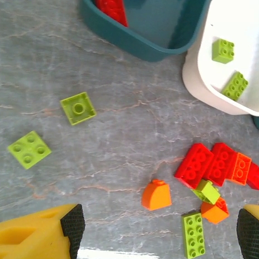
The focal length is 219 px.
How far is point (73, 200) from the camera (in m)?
0.273
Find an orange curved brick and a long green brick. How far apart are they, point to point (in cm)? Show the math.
Orange curved brick: pixel (156, 194), depth ≈ 28.7 cm
Long green brick: pixel (193, 235), depth ≈ 32.8 cm
Offset across the image ≈ 9.2 cm
Depth offset = 32.8 - 28.7 = 4.1 cm
Distance = √(offset across the image² + depth offset²) = √(9.2² + 4.1²) = 10.1 cm
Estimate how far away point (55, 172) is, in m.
0.267
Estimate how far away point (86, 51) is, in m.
0.294
